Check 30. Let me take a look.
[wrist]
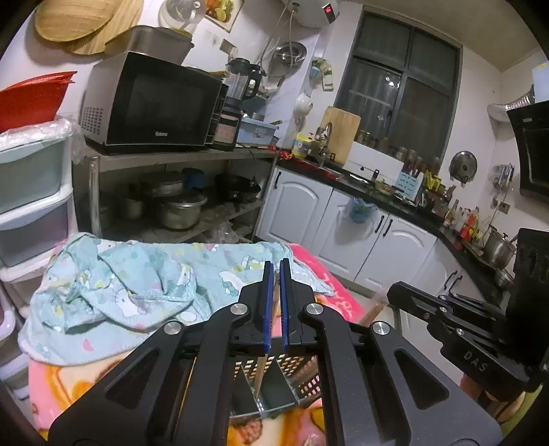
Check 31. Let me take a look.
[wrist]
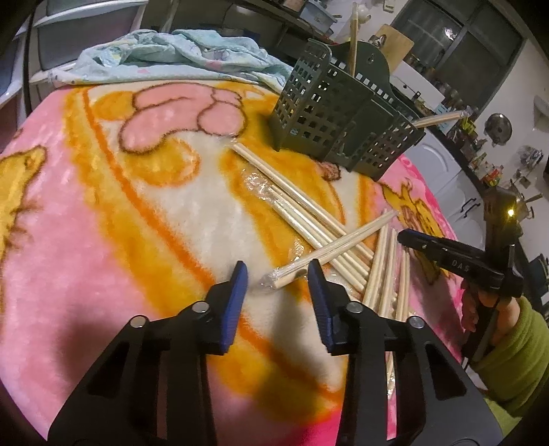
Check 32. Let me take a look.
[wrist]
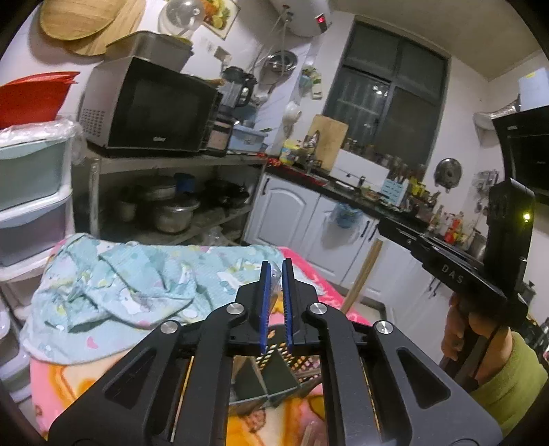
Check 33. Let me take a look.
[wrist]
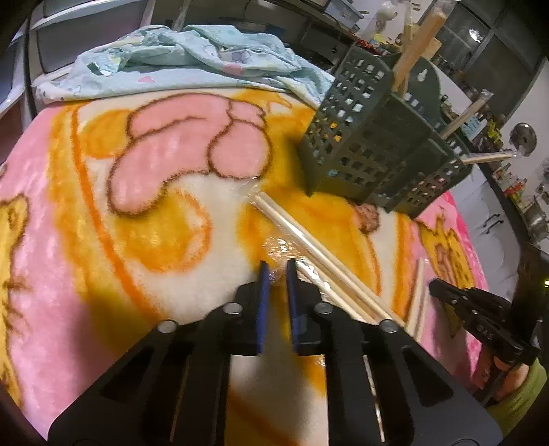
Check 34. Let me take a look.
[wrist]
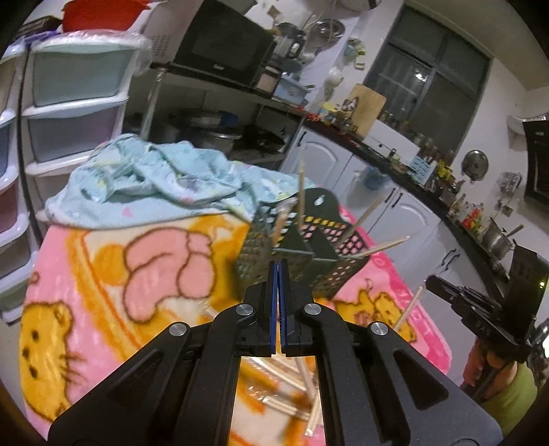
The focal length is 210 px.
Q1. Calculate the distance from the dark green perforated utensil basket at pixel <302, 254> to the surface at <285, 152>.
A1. distance from the dark green perforated utensil basket at pixel <302, 254> to the surface at <285, 152> is roughly 141.6 cm

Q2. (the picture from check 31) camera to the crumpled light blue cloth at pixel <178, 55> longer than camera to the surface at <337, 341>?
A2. Yep

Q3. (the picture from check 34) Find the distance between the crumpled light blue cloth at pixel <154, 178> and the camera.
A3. Relative to the camera, the crumpled light blue cloth at pixel <154, 178> sits at a depth of 34.3 cm.

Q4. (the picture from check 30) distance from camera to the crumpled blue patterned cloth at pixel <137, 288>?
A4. Relative to the camera, the crumpled blue patterned cloth at pixel <137, 288> sits at a depth of 32.4 cm.

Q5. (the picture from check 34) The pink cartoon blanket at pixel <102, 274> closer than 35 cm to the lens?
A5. Yep

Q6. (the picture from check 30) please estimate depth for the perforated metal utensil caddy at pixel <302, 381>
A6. From the lens, the perforated metal utensil caddy at pixel <302, 381> is about 25.9 cm away.

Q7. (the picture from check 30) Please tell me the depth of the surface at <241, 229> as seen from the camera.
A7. The surface at <241, 229> has a depth from the camera of 146.4 cm.

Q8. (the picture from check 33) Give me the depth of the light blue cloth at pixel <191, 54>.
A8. The camera is separated from the light blue cloth at pixel <191, 54> by 20.9 cm.

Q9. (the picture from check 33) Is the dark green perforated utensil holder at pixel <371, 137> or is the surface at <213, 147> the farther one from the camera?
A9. Between the dark green perforated utensil holder at pixel <371, 137> and the surface at <213, 147>, the greater distance from the camera belongs to the surface at <213, 147>.

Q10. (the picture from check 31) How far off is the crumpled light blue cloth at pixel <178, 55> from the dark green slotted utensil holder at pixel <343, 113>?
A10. distance from the dark green slotted utensil holder at pixel <343, 113> to the crumpled light blue cloth at pixel <178, 55> is roughly 28.1 cm

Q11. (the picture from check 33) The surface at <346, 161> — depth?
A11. The surface at <346, 161> is at a depth of 15.7 cm.

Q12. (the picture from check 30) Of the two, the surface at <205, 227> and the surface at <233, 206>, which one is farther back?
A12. From the camera's viewpoint, the farther of the surface at <205, 227> and the surface at <233, 206> is the surface at <233, 206>.

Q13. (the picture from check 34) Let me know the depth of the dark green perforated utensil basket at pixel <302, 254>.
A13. The dark green perforated utensil basket at pixel <302, 254> appears at a camera distance of 24.6 cm.

